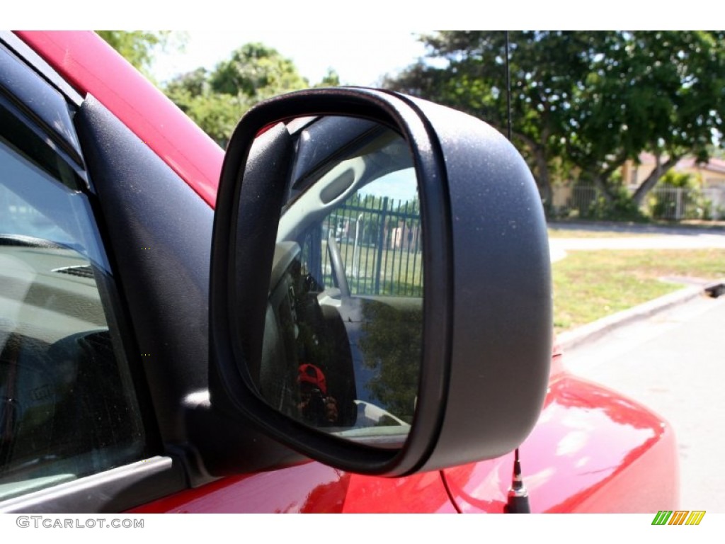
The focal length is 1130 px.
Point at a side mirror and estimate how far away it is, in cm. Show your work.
Pixel: (378, 282)
Edges: (311, 91), (442, 465)
Size in the image = √((442 - 311)² + (465 - 91)²) = 396 px
Physical size ≈ 25.8 cm
Distance from the camera = focal length · physical size / size in the image = 1130 · 25.8 / 396 = 73.6 cm
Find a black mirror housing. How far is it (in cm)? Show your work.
Pixel: (456, 285)
Edges: (253, 108), (529, 430)
Size in the image = √((529 - 253)² + (430 - 108)²) = 424 px
Physical size ≈ 24.3 cm
Distance from the camera = focal length · physical size / size in the image = 1130 · 24.3 / 424 = 64.8 cm
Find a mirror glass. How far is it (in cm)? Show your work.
Pixel: (346, 284)
Edges: (343, 435), (350, 119)
Size in the image = √((350 - 343)² + (435 - 119)²) = 316 px
Physical size ≈ 21.5 cm
Distance from the camera = focal length · physical size / size in the image = 1130 · 21.5 / 316 = 76.9 cm
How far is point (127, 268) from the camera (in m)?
0.77
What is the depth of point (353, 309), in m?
0.76
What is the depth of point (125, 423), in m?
0.77
